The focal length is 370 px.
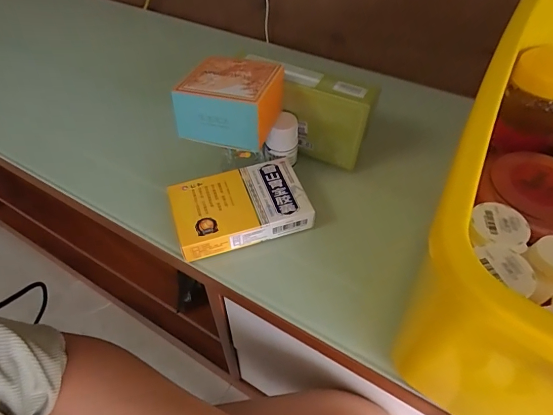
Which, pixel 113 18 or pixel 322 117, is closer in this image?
pixel 322 117

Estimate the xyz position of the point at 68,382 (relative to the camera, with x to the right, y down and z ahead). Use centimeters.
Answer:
(-17.2, 14.4, 29.2)

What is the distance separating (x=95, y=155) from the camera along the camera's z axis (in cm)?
151.6

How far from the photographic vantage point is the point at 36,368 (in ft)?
0.853

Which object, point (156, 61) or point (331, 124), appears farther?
point (156, 61)

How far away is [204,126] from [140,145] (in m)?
1.310

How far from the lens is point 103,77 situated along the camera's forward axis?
3.816 feet

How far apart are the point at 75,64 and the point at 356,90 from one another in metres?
1.090

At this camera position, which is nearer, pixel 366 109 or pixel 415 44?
pixel 366 109

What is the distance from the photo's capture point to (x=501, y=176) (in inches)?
12.98

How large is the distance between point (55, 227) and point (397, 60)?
2.115 ft

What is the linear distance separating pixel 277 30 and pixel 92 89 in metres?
0.909

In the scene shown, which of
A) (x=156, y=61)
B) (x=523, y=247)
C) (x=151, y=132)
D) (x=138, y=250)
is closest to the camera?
(x=523, y=247)

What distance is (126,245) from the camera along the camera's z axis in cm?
60.4

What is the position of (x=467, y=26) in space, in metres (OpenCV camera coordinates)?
(0.231, -0.222, 0.476)

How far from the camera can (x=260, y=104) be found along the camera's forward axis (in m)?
0.325

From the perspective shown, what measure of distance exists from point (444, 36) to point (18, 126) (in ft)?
4.957

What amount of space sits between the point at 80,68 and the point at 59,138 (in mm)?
417

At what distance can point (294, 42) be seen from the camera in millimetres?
607

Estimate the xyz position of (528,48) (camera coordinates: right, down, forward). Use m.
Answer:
(0.213, -0.136, 0.337)

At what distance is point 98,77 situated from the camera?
1.170 meters

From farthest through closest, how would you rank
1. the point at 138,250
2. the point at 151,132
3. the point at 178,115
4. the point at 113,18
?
1. the point at 151,132
2. the point at 113,18
3. the point at 138,250
4. the point at 178,115

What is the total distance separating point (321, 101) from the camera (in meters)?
0.382
